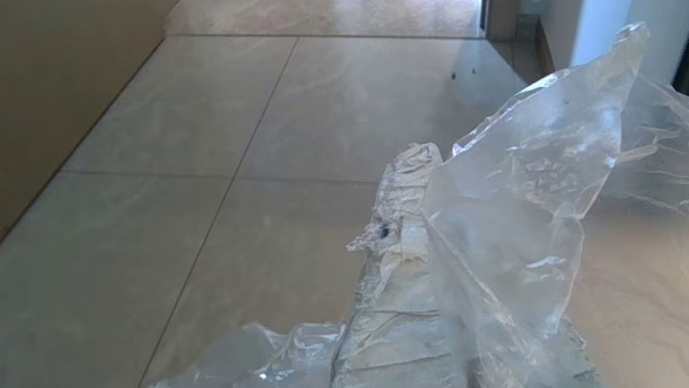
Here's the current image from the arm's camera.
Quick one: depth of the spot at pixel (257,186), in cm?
115.4 centimeters.
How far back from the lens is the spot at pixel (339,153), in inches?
47.3 inches.
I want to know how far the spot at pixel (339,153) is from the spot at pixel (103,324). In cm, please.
56.1 centimeters.
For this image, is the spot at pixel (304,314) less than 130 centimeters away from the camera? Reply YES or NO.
YES.
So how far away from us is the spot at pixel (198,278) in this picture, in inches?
39.1 inches.
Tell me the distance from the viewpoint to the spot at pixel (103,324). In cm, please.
94.2 centimeters.
